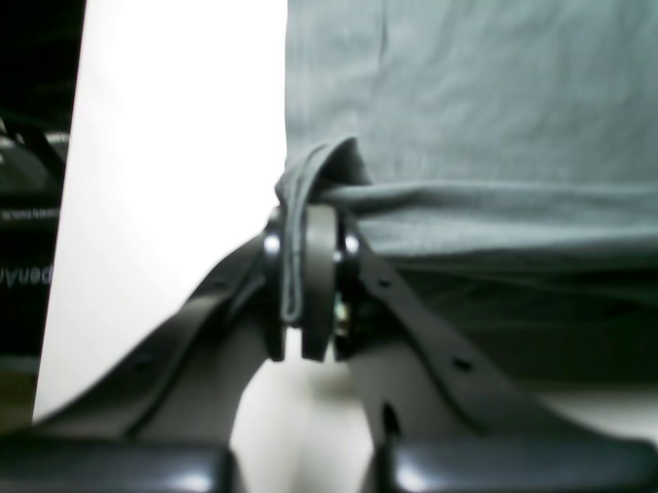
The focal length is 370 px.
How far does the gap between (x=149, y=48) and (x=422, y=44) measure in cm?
20.7

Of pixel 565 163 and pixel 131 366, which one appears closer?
pixel 131 366

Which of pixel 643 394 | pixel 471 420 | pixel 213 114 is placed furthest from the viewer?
pixel 213 114

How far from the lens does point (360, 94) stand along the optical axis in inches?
9.39

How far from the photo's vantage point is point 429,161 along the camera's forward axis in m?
0.221

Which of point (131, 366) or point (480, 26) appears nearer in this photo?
point (131, 366)

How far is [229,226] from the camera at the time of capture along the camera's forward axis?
9.51 inches

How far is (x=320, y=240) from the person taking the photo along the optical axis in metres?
0.098

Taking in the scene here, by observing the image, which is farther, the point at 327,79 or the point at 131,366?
the point at 327,79

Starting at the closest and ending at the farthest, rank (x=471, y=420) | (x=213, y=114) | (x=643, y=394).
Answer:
(x=471, y=420) < (x=643, y=394) < (x=213, y=114)

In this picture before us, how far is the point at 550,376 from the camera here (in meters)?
0.181

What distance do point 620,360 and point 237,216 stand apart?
21.7cm

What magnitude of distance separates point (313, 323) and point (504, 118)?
183 mm

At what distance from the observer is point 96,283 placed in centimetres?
25.5

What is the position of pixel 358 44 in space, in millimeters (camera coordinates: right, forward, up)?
(18, 246, 132)

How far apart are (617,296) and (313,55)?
0.723 feet

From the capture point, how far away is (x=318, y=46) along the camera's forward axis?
0.252 m

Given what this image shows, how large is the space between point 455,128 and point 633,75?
0.095 m

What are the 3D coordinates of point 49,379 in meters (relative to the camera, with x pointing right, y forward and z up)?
(-0.196, 0.247, -0.094)

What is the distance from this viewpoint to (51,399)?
0.244 meters

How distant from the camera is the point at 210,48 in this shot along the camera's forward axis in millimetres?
272

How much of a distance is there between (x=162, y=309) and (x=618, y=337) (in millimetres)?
251

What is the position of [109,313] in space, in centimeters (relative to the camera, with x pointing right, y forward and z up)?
(-15.3, 24.8, -4.6)
